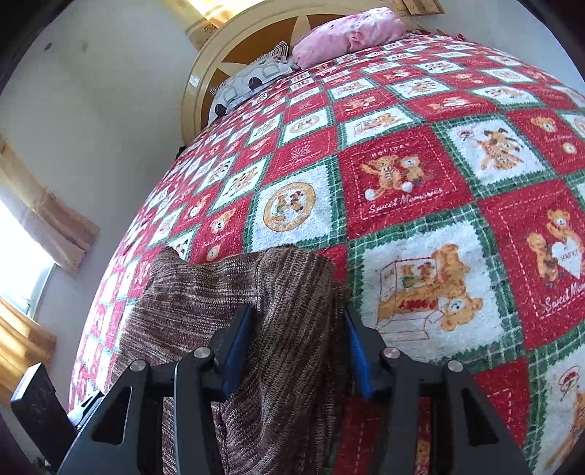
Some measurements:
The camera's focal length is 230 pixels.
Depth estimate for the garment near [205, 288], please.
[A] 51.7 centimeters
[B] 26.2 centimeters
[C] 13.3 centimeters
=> C
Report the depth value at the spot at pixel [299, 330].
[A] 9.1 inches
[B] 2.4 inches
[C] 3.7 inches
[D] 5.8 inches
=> C
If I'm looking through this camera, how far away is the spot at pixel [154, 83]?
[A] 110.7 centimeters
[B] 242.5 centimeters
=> A
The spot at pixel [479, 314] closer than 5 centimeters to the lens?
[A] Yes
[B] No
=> B
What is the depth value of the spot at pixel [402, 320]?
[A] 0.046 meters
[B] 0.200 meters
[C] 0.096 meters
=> C
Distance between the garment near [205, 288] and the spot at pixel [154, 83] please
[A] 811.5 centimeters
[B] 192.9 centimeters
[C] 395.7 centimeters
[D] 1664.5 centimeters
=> B
